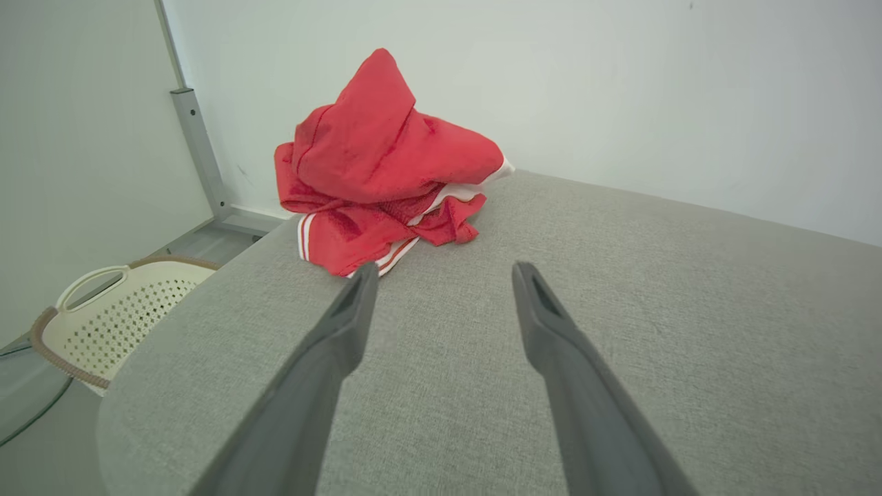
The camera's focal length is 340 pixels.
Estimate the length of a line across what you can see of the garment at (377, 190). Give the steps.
Physical size: about 16.6 cm
Edge pixels: (312, 262), (442, 119)
Size in the image = sqrt((442 - 312)^2 + (262 - 119)^2) = 193 px
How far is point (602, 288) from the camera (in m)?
0.27
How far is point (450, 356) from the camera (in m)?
0.23
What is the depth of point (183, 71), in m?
0.69
